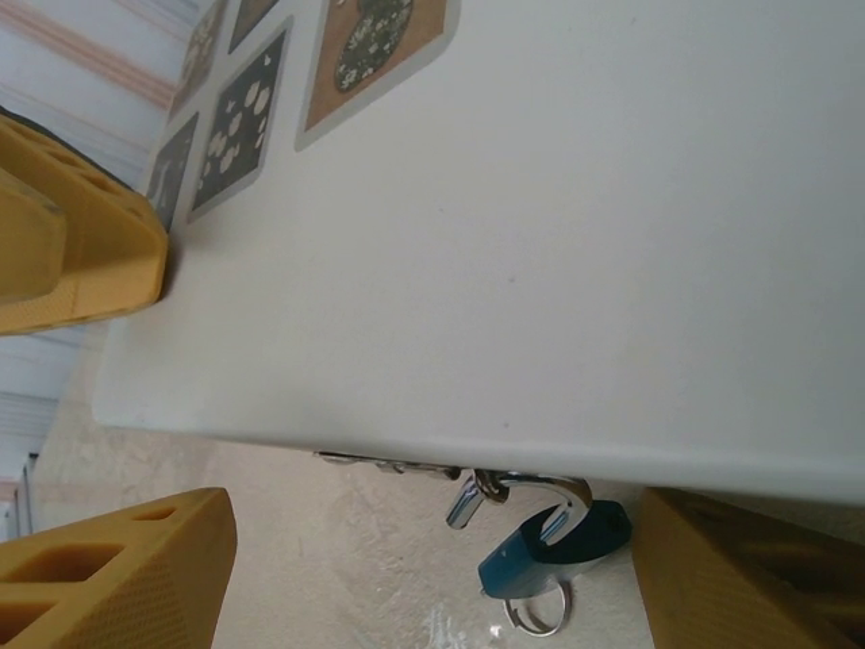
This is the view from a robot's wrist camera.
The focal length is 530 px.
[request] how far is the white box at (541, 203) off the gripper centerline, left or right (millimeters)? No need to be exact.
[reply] Measured sideways from the fingers, the position of the white box at (541, 203) is 10 mm right.
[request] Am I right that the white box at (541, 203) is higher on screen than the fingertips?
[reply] Yes.
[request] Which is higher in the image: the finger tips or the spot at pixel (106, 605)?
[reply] The finger tips are higher in the image.
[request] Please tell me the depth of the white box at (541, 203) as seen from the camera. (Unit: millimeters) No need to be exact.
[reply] The camera depth at the white box at (541, 203) is 48 mm.
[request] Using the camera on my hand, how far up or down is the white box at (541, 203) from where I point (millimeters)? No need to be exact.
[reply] The vertical component of the white box at (541, 203)'s offset from the gripper axis, in the wrist image, is 60 mm up.
